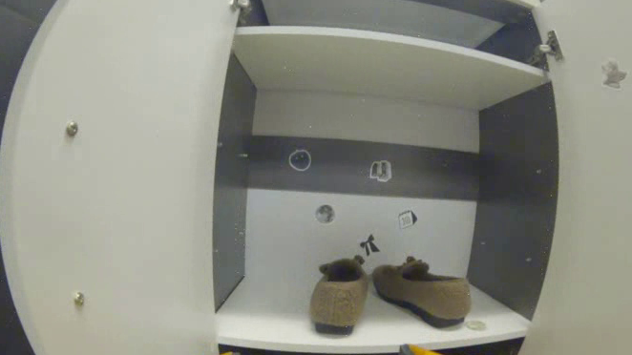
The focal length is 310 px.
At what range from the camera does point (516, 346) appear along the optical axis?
380 mm

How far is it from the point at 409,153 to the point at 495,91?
24.6 cm

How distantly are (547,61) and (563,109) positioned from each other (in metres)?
0.121

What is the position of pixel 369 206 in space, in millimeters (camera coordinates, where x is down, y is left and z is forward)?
(68, -113, 627)

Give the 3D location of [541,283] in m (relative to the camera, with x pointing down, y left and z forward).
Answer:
(0.192, -0.382, 0.379)

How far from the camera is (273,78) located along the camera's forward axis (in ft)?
1.923

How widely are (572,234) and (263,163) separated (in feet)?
1.932

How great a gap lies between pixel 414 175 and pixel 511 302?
0.363m

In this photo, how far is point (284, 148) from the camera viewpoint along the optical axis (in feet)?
2.061

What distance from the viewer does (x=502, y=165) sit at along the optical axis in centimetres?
55.7

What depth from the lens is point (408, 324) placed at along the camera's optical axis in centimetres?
41.4

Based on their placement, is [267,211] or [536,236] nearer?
[536,236]

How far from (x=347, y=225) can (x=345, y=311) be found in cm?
26.5

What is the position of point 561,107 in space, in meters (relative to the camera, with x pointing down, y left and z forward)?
(-0.145, -0.411, 0.376)

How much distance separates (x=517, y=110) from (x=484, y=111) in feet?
0.414

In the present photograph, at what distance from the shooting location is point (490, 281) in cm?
53.2

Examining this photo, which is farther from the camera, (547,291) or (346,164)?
(346,164)

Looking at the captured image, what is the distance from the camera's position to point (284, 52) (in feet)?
1.576

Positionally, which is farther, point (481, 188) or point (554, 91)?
point (481, 188)

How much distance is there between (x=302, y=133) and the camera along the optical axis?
630mm

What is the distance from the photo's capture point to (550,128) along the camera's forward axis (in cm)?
41.2
